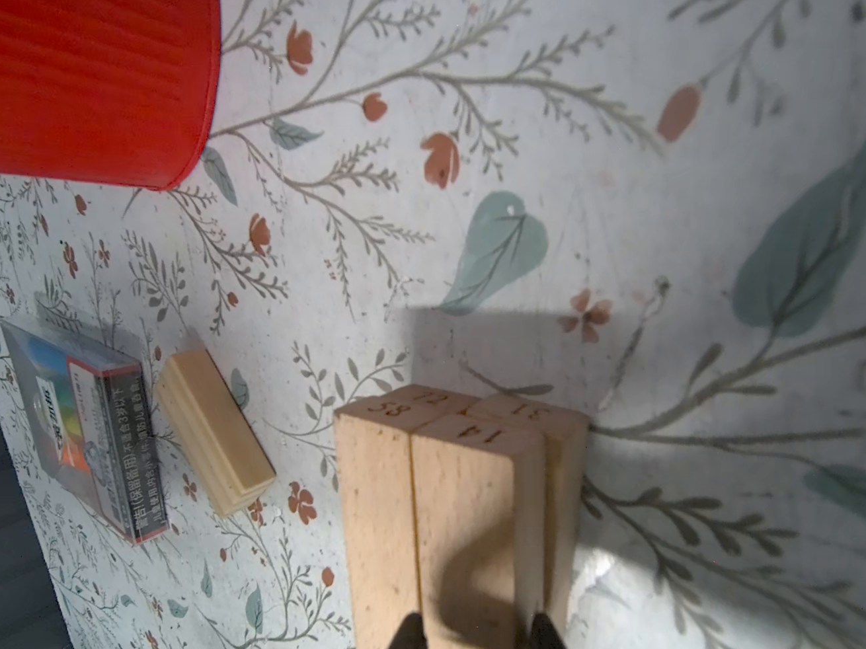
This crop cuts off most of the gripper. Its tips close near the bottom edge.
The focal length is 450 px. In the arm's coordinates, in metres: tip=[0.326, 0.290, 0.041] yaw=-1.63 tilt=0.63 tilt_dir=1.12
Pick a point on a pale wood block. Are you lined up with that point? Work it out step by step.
Pale wood block: at (475, 458)
Going straight down, the gripper lands at: (474, 636)
Offset right in the image: about 0.001 m
Offset up in the image: about 0.038 m
Image right, in the arm's axes = (cos(yaw), sin(yaw)) = (cos(-1.63), sin(-1.63)) = (-0.059, -0.998)
Image up, in the arm's axes = (-sin(yaw), cos(yaw)) = (0.998, -0.059)
Move = offset right * image right + offset up * image up = 0.001 * (-0.059, -0.998) + 0.038 * (0.998, -0.059) = (0.038, -0.003) m
New position = tip + move = (0.326, 0.290) + (0.038, -0.003) = (0.364, 0.287) m
Distance to move = sqrt(0.038^2 + (-0.003)^2) = 0.038 m
Lined up (within 0.02 m)? 0.038 >= 0.02, so no
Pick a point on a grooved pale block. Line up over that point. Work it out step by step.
Grooved pale block: at (374, 425)
Going straight down, the gripper lands at: (474, 636)
Offset right in the image: about -0.025 m
Offset up in the image: about 0.040 m
Image right, in the arm's axes = (cos(yaw), sin(yaw)) = (cos(-1.63), sin(-1.63)) = (-0.059, -0.998)
Image up, in the arm's axes = (-sin(yaw), cos(yaw)) = (0.998, -0.059)
Move = offset right * image right + offset up * image up = -0.025 * (-0.059, -0.998) + 0.040 * (0.998, -0.059) = (0.041, 0.023) m
New position = tip + move = (0.326, 0.290) + (0.041, 0.023) = (0.367, 0.313) m
Distance to move = sqrt(0.041^2 + 0.023^2) = 0.047 m
Lined up to begin with (within 0.02 m)? 0.047 >= 0.02, so no
